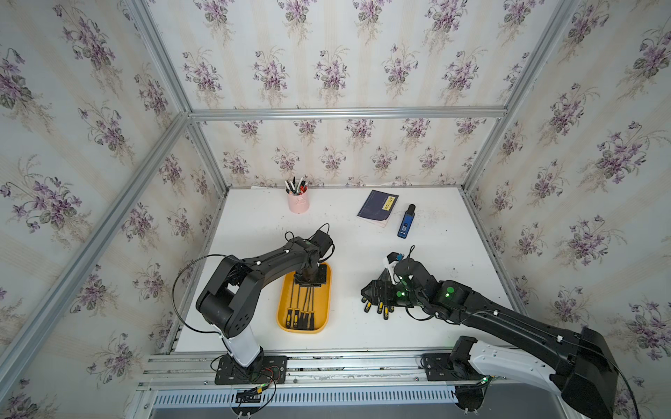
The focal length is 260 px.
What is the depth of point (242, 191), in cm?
123.5
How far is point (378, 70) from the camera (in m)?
0.882
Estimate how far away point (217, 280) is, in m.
0.484
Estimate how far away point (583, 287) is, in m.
0.712
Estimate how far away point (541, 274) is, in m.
0.849
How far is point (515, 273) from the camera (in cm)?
97.0
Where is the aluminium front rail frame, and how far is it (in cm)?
(355, 387), 72.9 cm
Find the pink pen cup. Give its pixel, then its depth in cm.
(301, 203), 106.8 cm
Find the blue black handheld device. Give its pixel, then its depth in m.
(406, 223), 1.040 m
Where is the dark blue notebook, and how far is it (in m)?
(377, 209), 1.131 m
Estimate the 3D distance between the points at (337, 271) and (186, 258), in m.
0.577
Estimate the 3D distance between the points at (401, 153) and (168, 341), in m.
1.126
